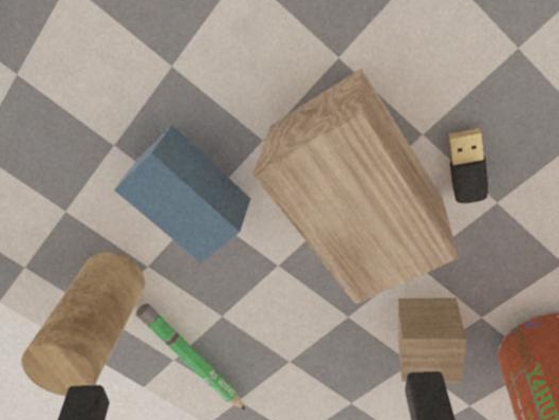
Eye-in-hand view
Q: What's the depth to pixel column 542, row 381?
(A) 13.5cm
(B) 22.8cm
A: (B)
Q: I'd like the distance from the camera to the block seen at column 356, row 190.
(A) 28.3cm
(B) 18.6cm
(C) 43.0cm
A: (B)
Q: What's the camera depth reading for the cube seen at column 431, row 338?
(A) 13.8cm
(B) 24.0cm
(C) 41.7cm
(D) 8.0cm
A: (B)
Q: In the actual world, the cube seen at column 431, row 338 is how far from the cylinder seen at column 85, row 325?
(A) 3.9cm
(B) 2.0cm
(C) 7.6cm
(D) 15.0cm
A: (D)
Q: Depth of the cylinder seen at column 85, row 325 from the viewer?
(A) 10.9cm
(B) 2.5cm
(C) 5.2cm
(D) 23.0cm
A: (D)
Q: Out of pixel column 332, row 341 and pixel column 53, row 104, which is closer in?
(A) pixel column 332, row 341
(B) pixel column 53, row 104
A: (B)
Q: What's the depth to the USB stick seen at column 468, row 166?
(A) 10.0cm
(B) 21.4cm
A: (B)
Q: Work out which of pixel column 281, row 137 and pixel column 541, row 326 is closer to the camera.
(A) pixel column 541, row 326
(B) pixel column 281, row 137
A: (B)
